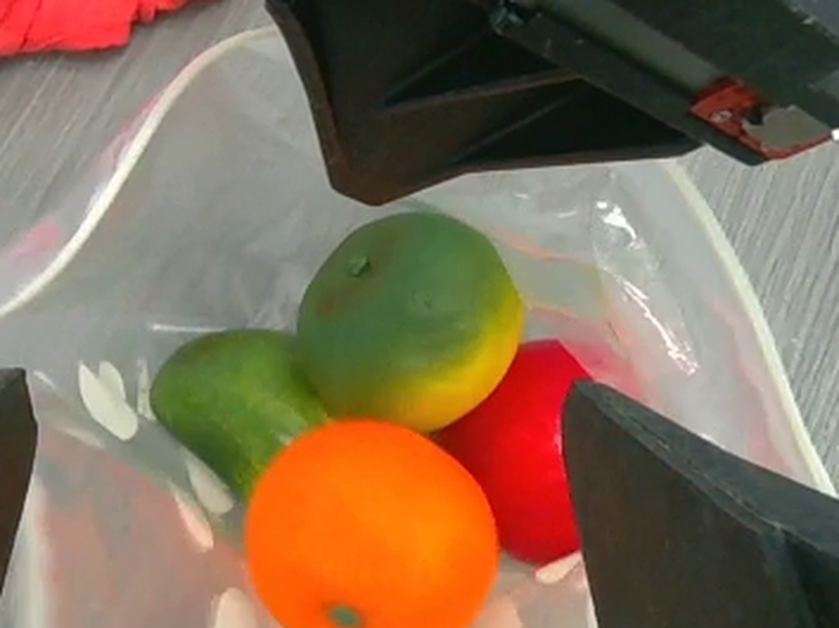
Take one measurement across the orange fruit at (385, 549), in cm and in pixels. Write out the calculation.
Real size ≈ 7.5 cm
Opposite edges: (257, 486), (484, 599)
Apparent size = √((484 - 257)² + (599 - 486)²) = 254 px
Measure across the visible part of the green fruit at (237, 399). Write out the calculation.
Real size ≈ 5.3 cm
Opposite edges: (188, 446), (293, 347)
Apparent size = √((293 - 188)² + (446 - 347)²) = 144 px
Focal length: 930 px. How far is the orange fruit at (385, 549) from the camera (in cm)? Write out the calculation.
Distance from the camera = focal length · real size / apparent size = 930 · 7.5 / 254 = 27.5 cm
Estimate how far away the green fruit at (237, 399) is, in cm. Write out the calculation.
Distance from the camera = focal length · real size / apparent size = 930 · 5.3 / 144 = 34.2 cm
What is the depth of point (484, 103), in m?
0.15
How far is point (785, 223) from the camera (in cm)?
39.7
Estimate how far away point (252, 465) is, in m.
0.32
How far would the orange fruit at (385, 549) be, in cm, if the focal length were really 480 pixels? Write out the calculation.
Distance from the camera = focal length · real size / apparent size = 480 · 7.5 / 254 = 14.2 cm
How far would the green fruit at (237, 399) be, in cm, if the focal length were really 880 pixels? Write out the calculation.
Distance from the camera = focal length · real size / apparent size = 880 · 5.3 / 144 = 32.4 cm
